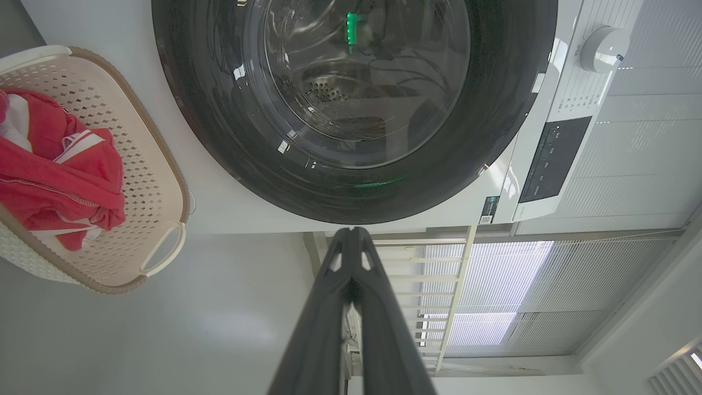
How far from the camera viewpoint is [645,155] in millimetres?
1358

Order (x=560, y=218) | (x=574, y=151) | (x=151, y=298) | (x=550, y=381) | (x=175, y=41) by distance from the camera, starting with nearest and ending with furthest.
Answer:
(x=175, y=41) < (x=574, y=151) < (x=151, y=298) < (x=560, y=218) < (x=550, y=381)

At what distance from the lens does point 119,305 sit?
0.469 meters

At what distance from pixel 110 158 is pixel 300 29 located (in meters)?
0.318

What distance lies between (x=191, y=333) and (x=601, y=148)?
77.33 inches

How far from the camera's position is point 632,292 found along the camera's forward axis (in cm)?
191.4

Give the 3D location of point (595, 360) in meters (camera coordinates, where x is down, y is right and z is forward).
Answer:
(1.486, 2.149, 2.208)

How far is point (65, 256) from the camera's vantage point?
1.219 feet

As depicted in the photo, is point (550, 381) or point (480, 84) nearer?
point (480, 84)

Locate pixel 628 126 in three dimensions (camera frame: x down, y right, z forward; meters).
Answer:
(-0.329, 1.407, 1.284)

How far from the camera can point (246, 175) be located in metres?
0.415

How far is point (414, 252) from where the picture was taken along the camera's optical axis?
1.794 m

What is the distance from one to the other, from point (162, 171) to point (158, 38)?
0.221 meters

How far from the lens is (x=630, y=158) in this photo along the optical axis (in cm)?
137.7

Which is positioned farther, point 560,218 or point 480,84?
point 560,218

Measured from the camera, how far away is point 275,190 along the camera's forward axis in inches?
16.87

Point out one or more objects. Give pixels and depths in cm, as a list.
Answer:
- dial [601,48]: 30.5 cm

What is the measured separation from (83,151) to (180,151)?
0.451 feet
